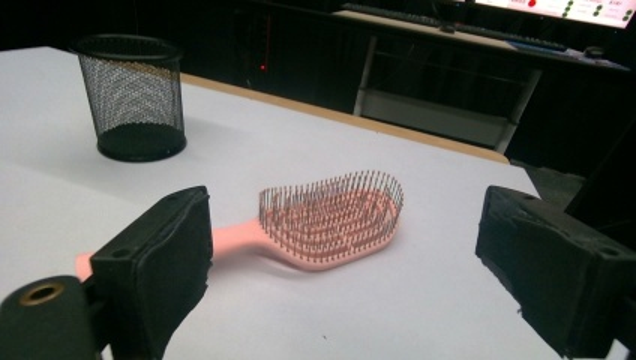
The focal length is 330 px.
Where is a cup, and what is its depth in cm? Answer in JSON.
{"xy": [137, 96], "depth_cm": 27.9}
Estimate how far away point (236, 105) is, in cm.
47.1
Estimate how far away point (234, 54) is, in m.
1.625
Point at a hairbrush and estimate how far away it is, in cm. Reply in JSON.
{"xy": [323, 219], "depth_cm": 26.0}
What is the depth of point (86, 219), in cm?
23.6
